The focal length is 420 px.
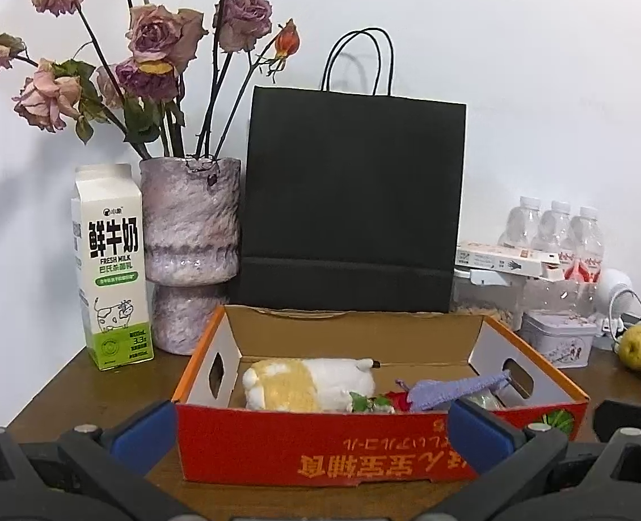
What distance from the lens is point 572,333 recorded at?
0.50 m

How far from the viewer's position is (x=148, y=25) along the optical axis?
32.2 centimetres

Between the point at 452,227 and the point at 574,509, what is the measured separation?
0.45 metres

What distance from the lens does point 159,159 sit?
1.426 feet

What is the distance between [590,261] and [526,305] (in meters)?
0.14

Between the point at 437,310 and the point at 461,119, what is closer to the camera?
the point at 461,119

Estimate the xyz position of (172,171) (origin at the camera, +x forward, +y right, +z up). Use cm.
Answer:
(43.6, -16.0, 10.0)

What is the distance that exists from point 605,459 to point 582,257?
61.7 cm

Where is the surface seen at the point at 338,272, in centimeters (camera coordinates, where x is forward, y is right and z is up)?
(48.6, 2.1, -1.3)

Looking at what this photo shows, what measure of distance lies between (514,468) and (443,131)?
0.44 metres

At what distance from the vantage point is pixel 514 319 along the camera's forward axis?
1.792ft

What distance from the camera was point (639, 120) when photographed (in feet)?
1.91

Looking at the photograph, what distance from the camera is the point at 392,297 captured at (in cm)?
49.2

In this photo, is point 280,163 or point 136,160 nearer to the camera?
point 280,163

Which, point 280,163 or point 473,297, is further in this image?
point 473,297

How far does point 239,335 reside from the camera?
480 mm

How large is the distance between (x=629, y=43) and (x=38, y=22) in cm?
102.1

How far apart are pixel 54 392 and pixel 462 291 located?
1.618 feet

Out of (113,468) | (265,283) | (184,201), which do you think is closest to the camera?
(113,468)

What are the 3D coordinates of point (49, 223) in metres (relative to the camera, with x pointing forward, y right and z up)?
(0.558, -0.419, 0.066)

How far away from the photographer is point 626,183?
23.73 inches

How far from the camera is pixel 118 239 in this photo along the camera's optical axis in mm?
423

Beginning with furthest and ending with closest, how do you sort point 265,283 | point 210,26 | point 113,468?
point 210,26, point 265,283, point 113,468
